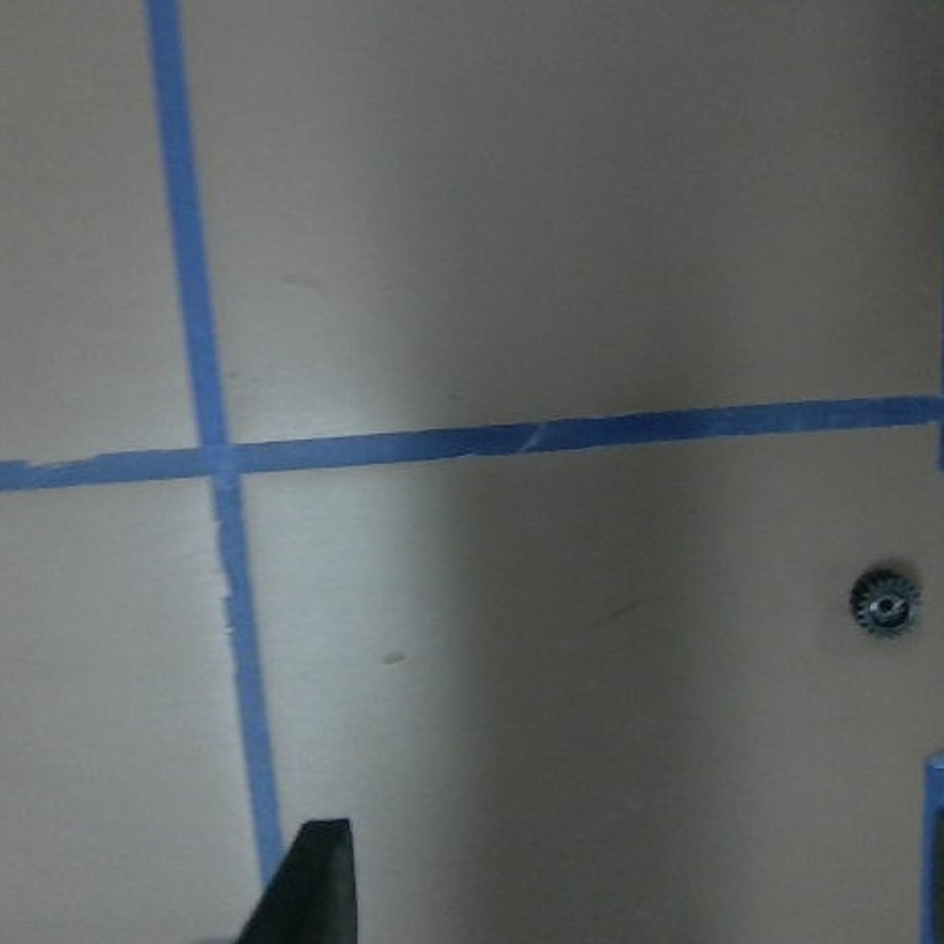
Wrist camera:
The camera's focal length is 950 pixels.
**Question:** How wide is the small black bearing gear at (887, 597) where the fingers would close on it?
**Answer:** 2.3 cm

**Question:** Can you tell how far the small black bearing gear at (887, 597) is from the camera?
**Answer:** 32.3 cm

